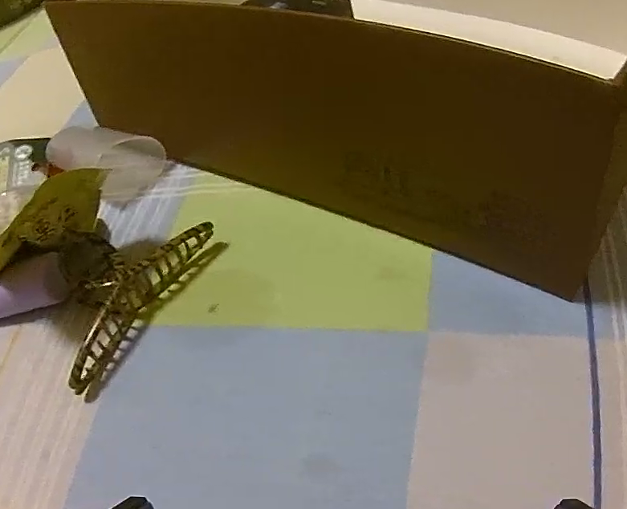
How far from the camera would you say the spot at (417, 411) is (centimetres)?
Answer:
23.5 centimetres
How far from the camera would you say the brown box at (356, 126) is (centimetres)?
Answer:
26.6 centimetres
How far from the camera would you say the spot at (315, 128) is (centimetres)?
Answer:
28.3 centimetres
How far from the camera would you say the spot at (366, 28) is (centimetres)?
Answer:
22.1 centimetres
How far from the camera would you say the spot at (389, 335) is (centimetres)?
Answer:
26.3 centimetres
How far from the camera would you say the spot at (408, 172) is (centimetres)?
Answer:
26.7 centimetres
